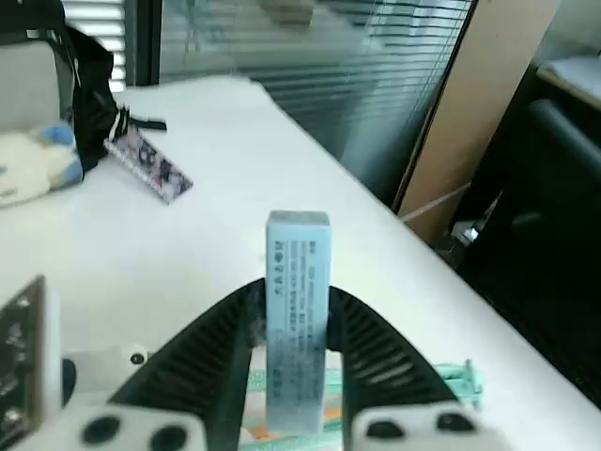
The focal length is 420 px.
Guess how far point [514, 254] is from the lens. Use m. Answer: 0.631 m.
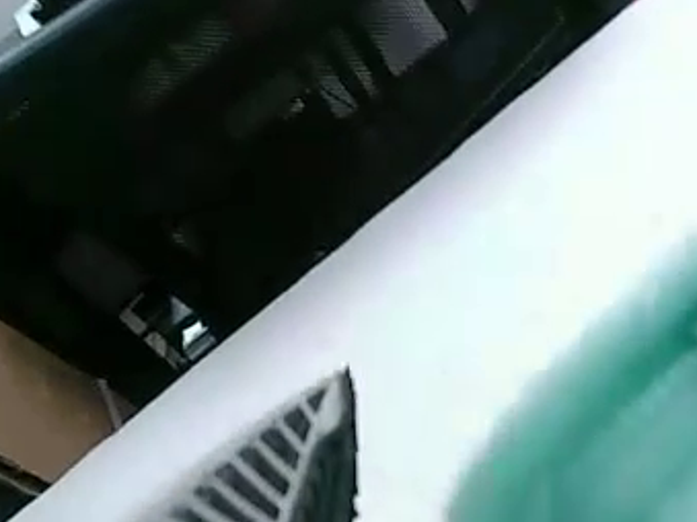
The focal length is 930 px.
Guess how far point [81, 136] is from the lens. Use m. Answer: 0.587 m.
